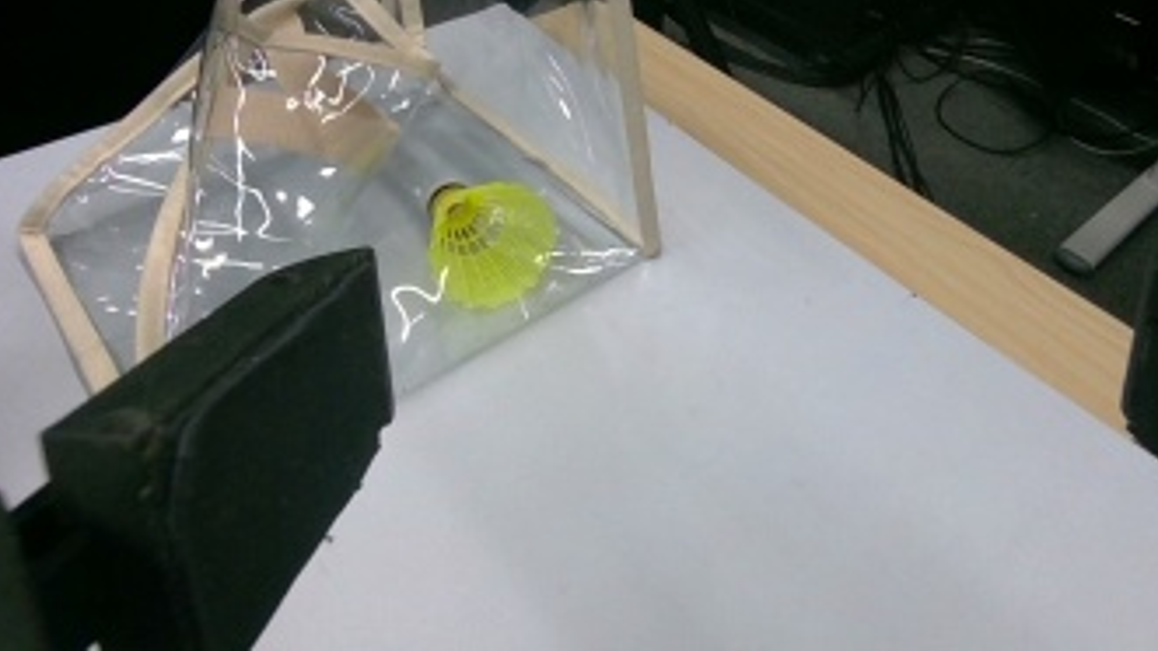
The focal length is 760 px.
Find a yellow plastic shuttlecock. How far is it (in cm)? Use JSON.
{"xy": [495, 225], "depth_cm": 39.2}
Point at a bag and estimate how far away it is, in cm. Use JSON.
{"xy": [397, 113], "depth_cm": 38.0}
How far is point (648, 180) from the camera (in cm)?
38.4
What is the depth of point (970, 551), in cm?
30.9
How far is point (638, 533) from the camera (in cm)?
30.5
